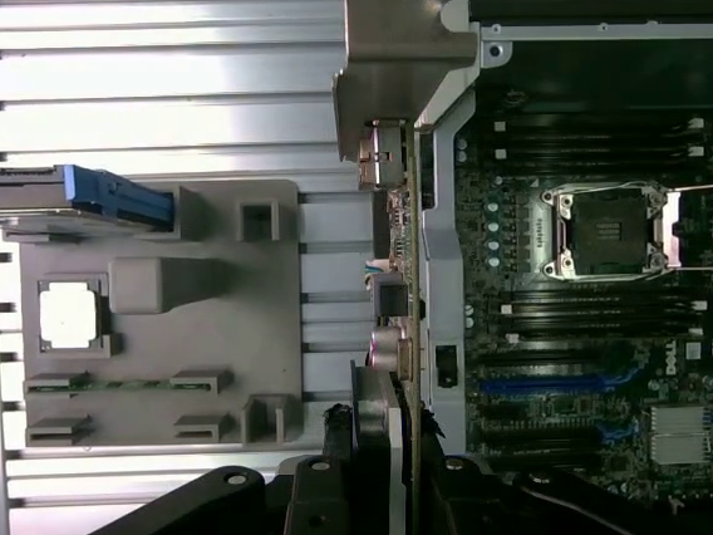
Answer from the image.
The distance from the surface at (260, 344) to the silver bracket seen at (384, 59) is 320 millimeters.
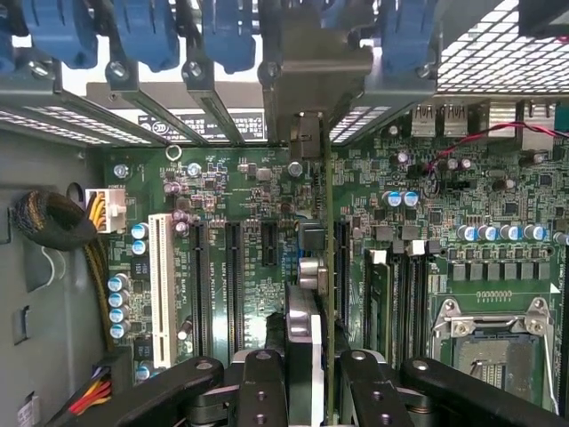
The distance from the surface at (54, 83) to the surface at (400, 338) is 206 millimeters.
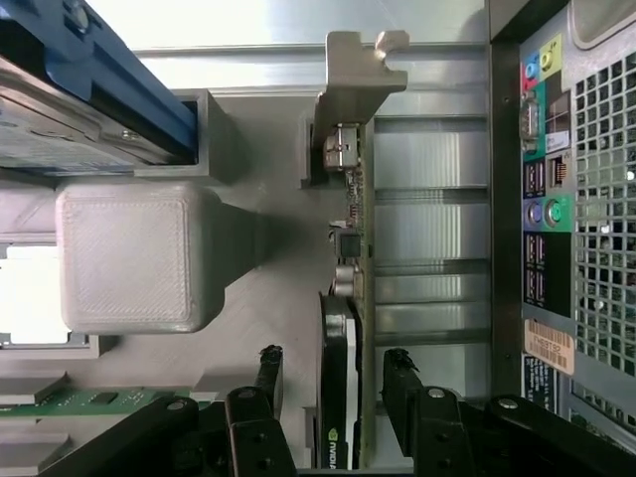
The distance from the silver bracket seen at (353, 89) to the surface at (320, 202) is 118 millimeters.
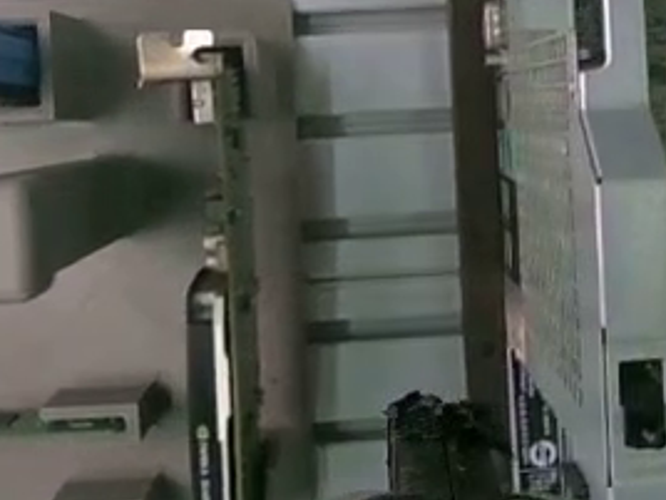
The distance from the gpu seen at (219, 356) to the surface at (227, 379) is 7 millimeters.
